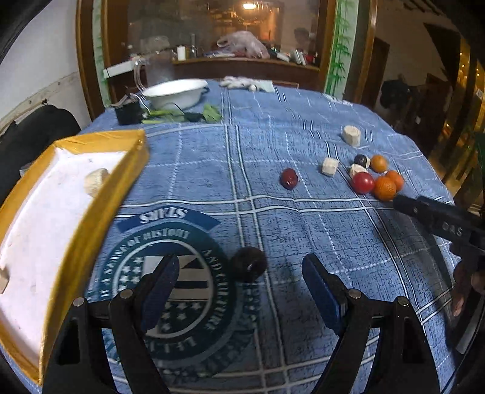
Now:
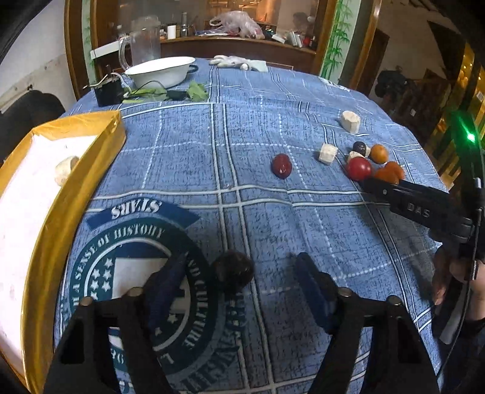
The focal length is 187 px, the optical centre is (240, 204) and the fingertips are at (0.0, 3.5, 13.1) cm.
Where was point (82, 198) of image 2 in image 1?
[112, 206]
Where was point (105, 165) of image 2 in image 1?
[133, 177]
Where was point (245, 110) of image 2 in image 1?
[256, 130]
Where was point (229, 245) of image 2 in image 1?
[245, 244]
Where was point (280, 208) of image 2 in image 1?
[288, 213]
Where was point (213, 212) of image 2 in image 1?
[231, 217]
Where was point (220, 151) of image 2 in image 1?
[235, 167]
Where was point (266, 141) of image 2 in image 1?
[275, 158]
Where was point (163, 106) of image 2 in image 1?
[182, 127]
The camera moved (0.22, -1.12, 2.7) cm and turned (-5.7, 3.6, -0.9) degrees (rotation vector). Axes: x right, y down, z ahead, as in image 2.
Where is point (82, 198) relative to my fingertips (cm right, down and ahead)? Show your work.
In image 1: (112, 206)
Lens distortion: too large to triangulate
Estimated depth ≈ 12.2 cm
Right of the camera ≈ -14.0 cm
Down from the camera ≈ -0.6 cm
From the fingertips = (right, down, depth) - fingertips = (-14.0, -0.6, 12.2) - (0.0, 3.5, 13.1) = (-14.0, -4.1, -0.9) cm
Is that point where the fingertips would close? no
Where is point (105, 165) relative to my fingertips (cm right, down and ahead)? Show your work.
In image 1: (133, 177)
Lens distortion: too large to triangulate
Estimated depth ≈ 15.4 cm
Right of the camera ≈ -14.1 cm
Down from the camera ≈ -4.1 cm
From the fingertips = (right, down, depth) - fingertips = (-14.1, -4.1, 15.4) - (0.0, 3.5, 13.1) = (-14.1, -7.6, 2.3) cm
Is that point where the fingertips would close? no
